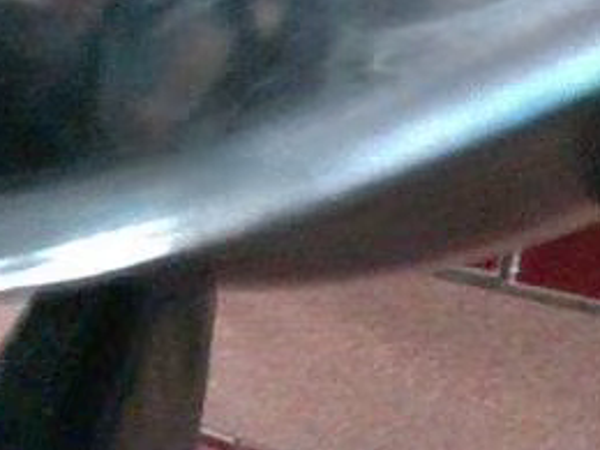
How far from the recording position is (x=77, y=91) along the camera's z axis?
5.59 inches

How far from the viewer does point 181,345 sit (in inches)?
3.18

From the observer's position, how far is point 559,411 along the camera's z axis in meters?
0.16

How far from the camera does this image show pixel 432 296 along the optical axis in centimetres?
15.9

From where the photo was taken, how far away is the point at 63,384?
6.7 cm

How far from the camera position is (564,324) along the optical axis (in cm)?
14.8

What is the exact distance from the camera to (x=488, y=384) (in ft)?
0.55

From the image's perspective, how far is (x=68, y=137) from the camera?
13.4 centimetres

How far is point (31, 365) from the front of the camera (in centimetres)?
6.9
